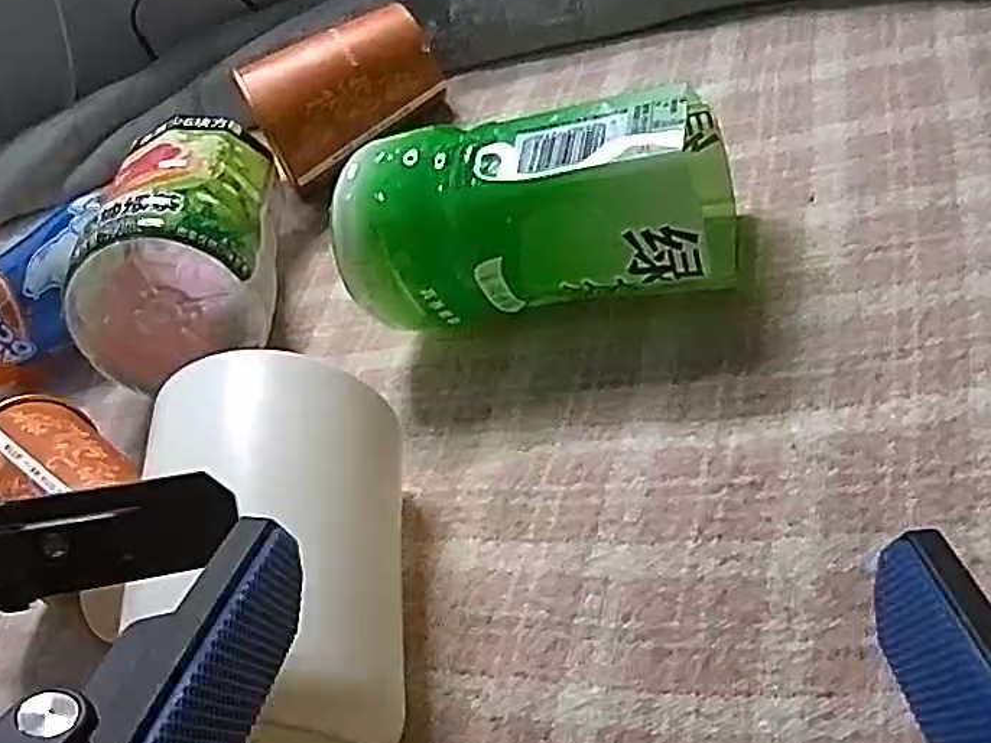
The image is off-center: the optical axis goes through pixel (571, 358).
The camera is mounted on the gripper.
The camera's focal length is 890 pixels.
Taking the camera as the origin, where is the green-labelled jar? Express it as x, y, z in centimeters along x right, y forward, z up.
(-3.5, 25.4, 2.2)
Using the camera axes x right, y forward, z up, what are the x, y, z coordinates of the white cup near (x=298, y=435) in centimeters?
(-6.9, 20.9, -3.2)
